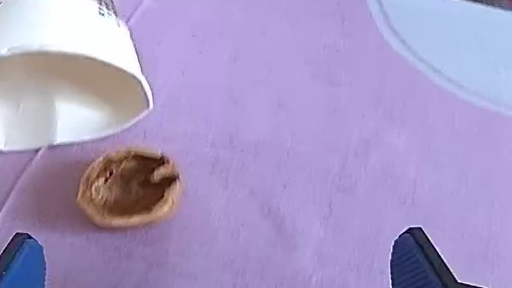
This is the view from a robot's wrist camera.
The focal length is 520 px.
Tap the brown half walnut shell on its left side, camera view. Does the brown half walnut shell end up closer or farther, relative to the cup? farther
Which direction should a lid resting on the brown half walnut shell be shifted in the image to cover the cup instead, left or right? left
